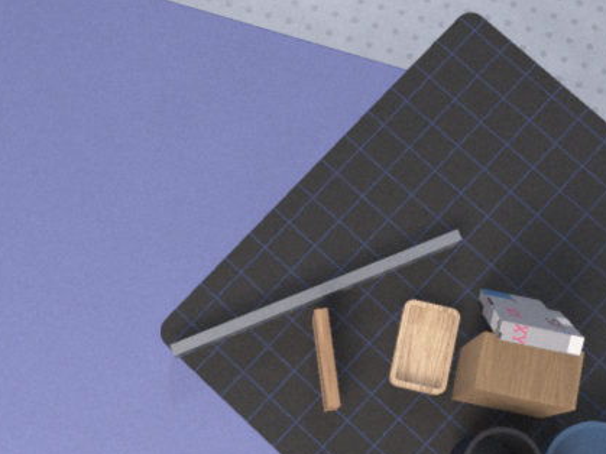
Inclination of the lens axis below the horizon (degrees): 76
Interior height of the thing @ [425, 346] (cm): 0.8
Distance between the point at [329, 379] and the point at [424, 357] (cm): 9.4
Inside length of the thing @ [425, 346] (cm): 6.1
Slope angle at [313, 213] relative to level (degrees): 0
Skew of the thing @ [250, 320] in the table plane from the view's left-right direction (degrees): 23
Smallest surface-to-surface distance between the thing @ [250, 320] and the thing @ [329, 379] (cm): 1.2
